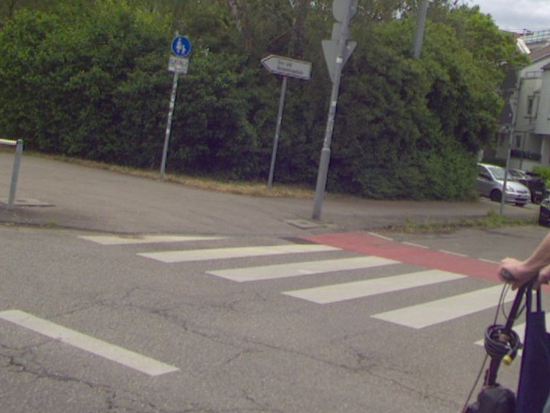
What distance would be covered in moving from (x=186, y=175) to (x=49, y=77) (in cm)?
439

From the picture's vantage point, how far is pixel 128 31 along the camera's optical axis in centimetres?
1995

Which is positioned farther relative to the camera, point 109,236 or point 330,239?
point 330,239

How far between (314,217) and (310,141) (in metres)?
6.24

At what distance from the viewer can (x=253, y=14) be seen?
2177 cm

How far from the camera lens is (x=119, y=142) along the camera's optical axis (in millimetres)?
19355

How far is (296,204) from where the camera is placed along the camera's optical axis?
54.7 feet

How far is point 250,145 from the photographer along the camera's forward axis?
1887 centimetres

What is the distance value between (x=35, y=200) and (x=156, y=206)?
6.54ft

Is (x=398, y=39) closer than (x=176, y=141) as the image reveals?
No

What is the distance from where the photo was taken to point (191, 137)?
60.3ft

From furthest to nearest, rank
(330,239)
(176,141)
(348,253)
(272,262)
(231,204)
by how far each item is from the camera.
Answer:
(176,141)
(231,204)
(330,239)
(348,253)
(272,262)

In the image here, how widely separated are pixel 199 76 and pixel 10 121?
5.89 m

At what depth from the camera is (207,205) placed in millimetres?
13773

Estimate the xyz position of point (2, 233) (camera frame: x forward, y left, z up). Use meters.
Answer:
(9.19, 3.07, -0.28)

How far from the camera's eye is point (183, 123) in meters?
18.1

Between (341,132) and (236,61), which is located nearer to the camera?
(236,61)

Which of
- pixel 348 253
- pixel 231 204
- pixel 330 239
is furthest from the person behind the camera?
pixel 231 204

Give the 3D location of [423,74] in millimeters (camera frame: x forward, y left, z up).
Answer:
(21608, -4098, 3482)

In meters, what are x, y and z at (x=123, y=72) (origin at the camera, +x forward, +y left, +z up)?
(19.20, 3.67, 3.14)

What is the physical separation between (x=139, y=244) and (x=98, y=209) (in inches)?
77.2

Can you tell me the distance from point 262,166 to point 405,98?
4.79m

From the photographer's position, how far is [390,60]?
20.9 meters
